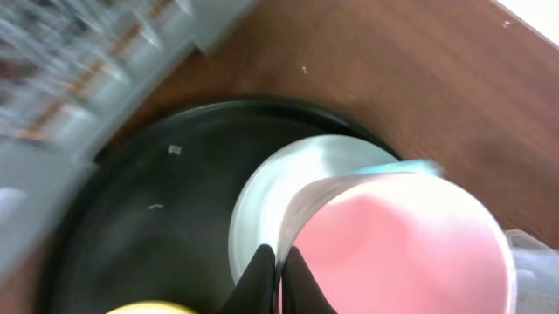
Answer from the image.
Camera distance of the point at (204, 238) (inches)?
Approximately 10.0 inches

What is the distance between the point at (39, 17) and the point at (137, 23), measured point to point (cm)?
Approximately 14.4 centimeters

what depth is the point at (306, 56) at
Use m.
Approximately 0.311 meters

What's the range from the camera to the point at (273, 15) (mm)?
Approximately 318 millimeters

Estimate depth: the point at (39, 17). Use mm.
Approximately 268 millimeters

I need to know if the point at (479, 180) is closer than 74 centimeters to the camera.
Yes

